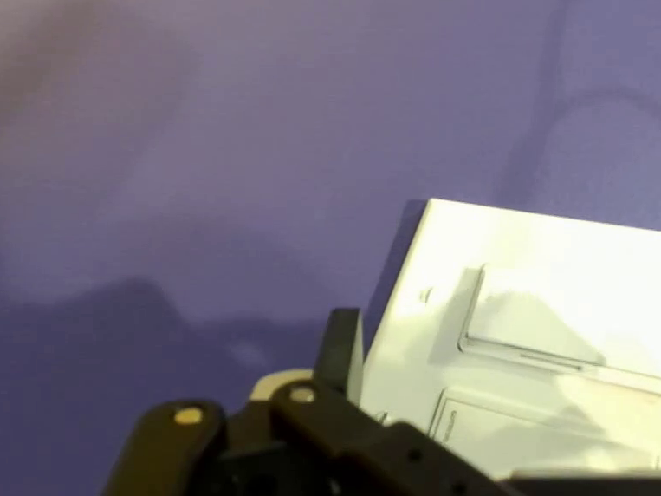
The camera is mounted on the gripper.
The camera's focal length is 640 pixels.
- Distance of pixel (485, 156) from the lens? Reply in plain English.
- It's 9.5 inches away.
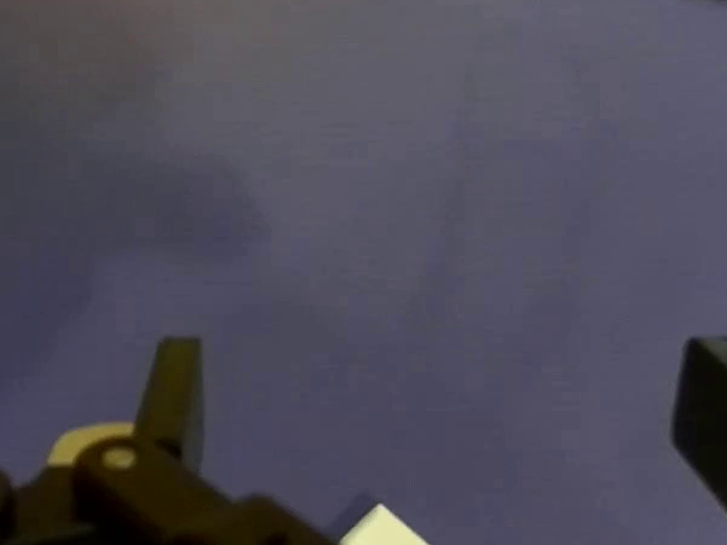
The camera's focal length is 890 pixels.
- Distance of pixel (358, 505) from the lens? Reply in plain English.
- It's 12.1 inches away.
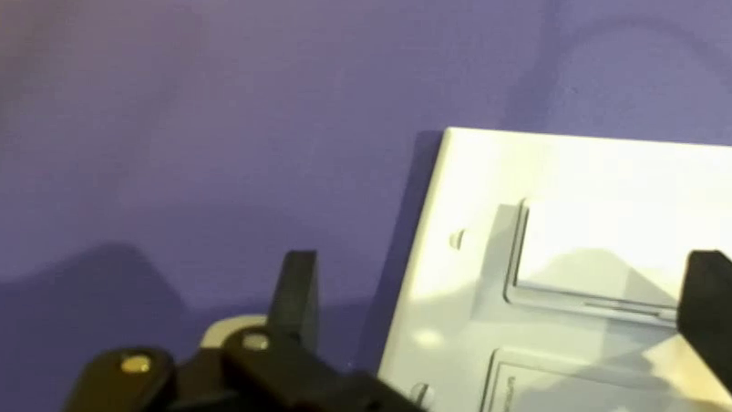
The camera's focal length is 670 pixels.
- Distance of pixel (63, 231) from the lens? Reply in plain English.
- It's 8.6 inches away.
